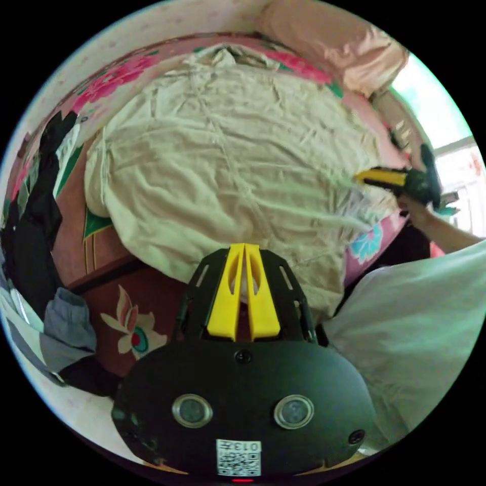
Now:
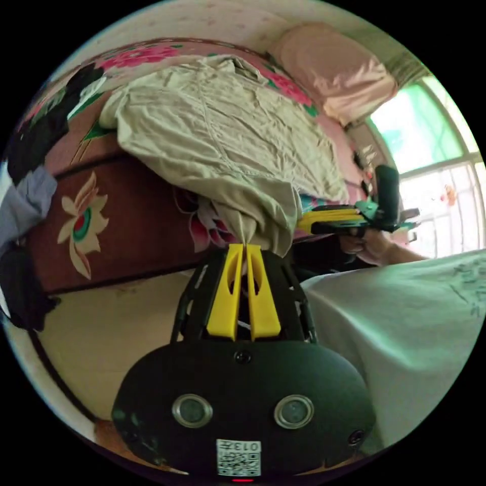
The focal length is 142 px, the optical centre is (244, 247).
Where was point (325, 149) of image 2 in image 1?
[369, 145]
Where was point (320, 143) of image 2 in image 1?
[364, 139]
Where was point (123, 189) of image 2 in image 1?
[164, 300]
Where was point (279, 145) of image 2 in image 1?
[328, 167]
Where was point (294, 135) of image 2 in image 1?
[338, 140]
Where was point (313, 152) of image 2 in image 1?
[361, 157]
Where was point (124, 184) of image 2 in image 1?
[163, 295]
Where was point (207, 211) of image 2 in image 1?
hidden
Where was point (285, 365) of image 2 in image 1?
on the gripper
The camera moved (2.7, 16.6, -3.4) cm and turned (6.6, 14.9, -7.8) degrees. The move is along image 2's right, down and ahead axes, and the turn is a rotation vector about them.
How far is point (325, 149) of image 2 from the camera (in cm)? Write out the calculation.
In image 1: (369, 145)
Lens distortion: too large to triangulate
Depth ≈ 45.4 cm
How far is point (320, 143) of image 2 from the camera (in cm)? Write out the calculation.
In image 1: (364, 139)
Lens distortion: too large to triangulate
Depth ≈ 43.7 cm
